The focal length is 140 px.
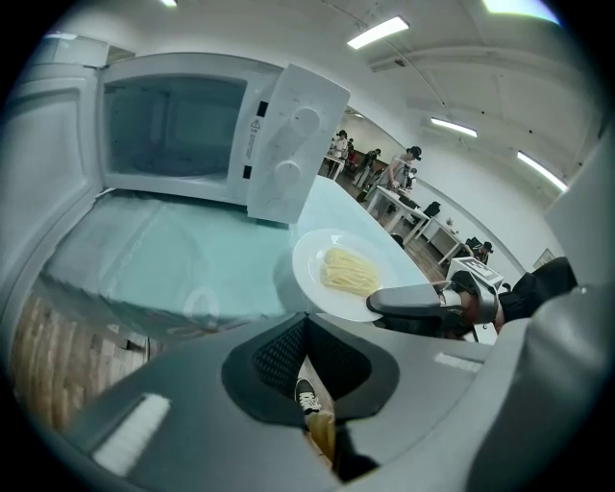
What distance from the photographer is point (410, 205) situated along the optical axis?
1.616 meters

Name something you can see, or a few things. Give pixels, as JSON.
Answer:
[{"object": "white microwave", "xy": [172, 125]}]

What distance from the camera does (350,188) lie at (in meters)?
4.363

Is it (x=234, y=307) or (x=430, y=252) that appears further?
(x=430, y=252)

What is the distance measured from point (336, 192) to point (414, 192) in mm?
5149

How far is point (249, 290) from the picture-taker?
0.165 meters

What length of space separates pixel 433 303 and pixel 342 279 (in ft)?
0.347

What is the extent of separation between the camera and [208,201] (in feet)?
0.847

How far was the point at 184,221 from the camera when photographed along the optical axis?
0.197m

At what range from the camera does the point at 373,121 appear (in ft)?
9.989

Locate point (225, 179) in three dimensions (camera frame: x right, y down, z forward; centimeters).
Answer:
(-15.7, -12.5, 24.7)

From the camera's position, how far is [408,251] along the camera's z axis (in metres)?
2.475

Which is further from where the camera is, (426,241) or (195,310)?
(426,241)

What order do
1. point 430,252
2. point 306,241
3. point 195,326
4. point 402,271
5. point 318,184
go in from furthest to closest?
point 430,252
point 318,184
point 402,271
point 306,241
point 195,326

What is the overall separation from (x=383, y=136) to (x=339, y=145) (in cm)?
215.7

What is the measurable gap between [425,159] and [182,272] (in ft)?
19.558

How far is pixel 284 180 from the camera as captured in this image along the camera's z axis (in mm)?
204

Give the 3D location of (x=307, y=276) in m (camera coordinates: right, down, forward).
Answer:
(0.002, 0.038, 0.163)
